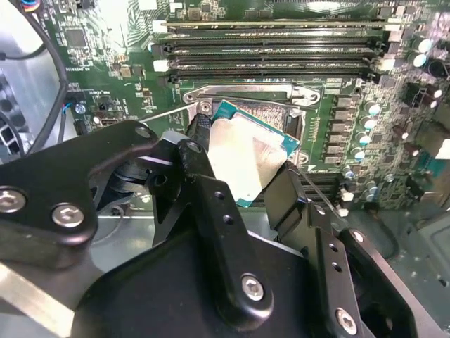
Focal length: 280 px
Input: Compute the depth of the chip at pixel (75, 38) in camera coordinates.
Output: 0.190 m
Input: How wide is the chip at pixel (75, 38), for grasping purposes?
Output: 0.013 m
